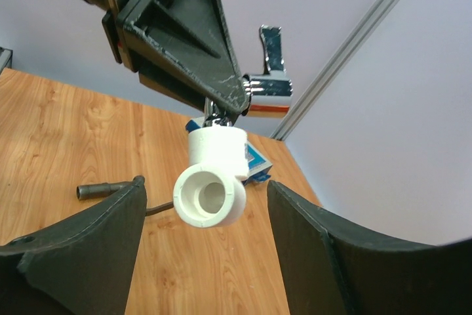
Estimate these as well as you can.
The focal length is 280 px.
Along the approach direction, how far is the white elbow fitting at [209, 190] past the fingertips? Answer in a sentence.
Along the gripper's pointing direction, the white elbow fitting at [209, 190] lies ahead of the fingertips by 0.2 in.

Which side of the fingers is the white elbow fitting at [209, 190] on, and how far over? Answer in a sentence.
Measured sideways from the fingers, the position of the white elbow fitting at [209, 190] is 0.2 in right.

